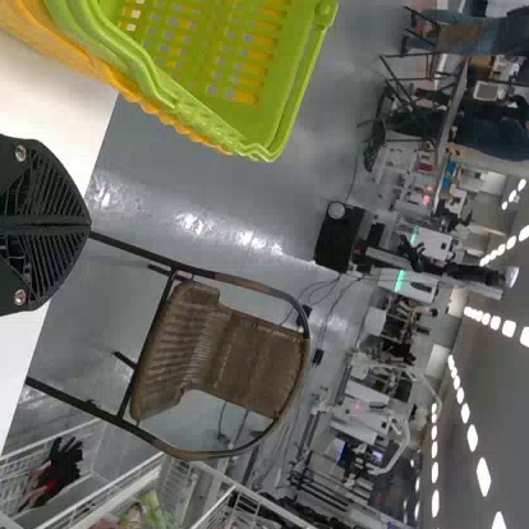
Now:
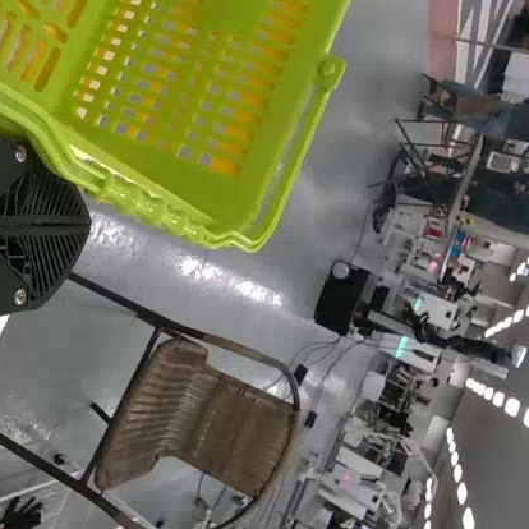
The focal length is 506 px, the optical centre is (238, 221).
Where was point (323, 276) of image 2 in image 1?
[320, 218]
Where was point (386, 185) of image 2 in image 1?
[375, 123]
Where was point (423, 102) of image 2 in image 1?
[406, 36]
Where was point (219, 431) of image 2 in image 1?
[237, 363]
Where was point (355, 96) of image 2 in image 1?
[339, 35]
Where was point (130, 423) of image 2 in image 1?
[157, 360]
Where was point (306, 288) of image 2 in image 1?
[304, 231]
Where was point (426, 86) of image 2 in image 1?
[408, 19]
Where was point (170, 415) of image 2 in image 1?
[191, 352]
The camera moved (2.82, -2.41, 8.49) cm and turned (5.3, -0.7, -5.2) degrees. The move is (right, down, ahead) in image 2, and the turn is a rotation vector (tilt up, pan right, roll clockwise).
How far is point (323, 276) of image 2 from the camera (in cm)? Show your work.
In image 1: (320, 218)
Lens distortion: small
With the camera's turn undone = (320, 218) rotated by (-5.3, 0.7, 5.2) degrees = (325, 273)
Shift in y = 273 - 276 = -3 px, too small to triangulate
Depth ≈ 421.1 cm
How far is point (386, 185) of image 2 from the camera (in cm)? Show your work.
In image 1: (375, 123)
Lens distortion: small
With the camera's turn undone = (375, 123) rotated by (-5.3, 0.7, 5.2) degrees = (386, 183)
Shift in y = 183 - 185 = -2 px, too small to triangulate
Depth ≈ 491.2 cm
